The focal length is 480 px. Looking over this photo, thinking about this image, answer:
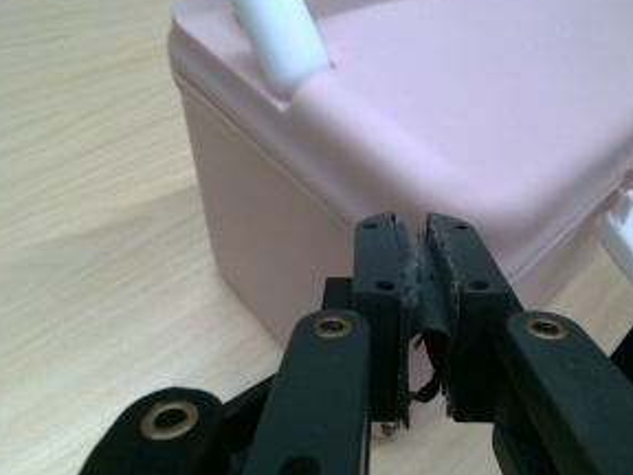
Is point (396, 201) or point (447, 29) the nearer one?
point (396, 201)

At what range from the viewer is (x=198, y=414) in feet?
0.20

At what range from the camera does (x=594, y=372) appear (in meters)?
0.06

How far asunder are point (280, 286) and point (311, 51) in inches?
4.13

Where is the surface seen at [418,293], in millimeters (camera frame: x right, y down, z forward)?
(19, 11, 89)

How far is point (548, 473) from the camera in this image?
6.5 centimetres

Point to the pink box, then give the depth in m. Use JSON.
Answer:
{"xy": [478, 111], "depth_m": 0.135}

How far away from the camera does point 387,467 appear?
0.686ft

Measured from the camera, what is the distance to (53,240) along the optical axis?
287mm

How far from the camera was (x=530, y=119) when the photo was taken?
134mm

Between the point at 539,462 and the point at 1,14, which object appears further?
the point at 1,14

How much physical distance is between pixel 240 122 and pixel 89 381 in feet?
0.50

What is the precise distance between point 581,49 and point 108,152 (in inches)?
11.70

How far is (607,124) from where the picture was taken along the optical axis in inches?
5.35

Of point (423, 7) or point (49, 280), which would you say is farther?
point (49, 280)

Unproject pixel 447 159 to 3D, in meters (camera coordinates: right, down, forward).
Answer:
(0.031, -0.018, 0.109)

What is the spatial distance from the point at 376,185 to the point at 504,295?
0.04 metres

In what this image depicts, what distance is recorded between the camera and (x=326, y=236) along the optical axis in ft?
0.49
